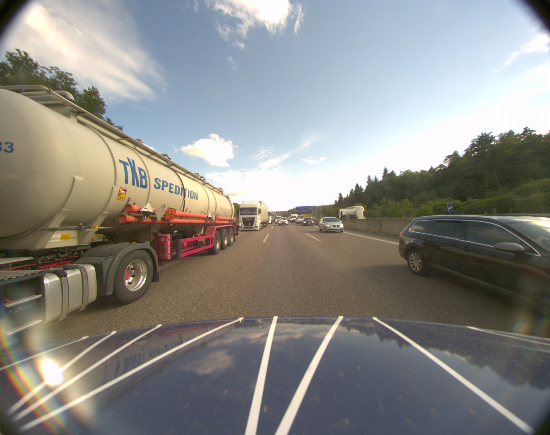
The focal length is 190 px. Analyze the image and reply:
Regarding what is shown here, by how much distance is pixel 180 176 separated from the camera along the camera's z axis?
7.10 meters

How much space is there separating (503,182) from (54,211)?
321 feet

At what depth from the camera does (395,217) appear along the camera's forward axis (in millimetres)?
42458

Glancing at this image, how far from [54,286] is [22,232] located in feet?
2.75

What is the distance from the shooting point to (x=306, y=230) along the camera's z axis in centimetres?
2223

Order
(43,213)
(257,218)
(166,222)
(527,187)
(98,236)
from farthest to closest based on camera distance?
(527,187), (257,218), (166,222), (98,236), (43,213)

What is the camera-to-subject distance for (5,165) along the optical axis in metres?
2.34

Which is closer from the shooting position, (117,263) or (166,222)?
(117,263)

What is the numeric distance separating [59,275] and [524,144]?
107 m

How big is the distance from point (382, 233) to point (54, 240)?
55.6ft

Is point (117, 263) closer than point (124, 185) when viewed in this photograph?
Yes

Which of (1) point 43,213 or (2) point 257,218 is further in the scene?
(2) point 257,218

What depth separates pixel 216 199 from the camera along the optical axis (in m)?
9.53

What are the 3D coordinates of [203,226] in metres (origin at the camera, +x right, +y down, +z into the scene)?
(-2.79, 0.28, 7.43)

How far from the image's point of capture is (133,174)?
13.4 ft

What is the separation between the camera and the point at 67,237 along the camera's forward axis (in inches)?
126

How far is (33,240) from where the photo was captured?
273 centimetres

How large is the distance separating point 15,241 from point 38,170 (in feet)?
3.37

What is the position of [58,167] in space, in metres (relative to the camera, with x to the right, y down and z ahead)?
(-3.01, -0.72, 2.67)

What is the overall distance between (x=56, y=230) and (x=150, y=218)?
1484mm

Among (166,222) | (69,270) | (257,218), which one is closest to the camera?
(69,270)

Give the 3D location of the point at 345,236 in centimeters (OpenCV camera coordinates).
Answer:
(545, 132, 1514)

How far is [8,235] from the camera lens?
2.50m
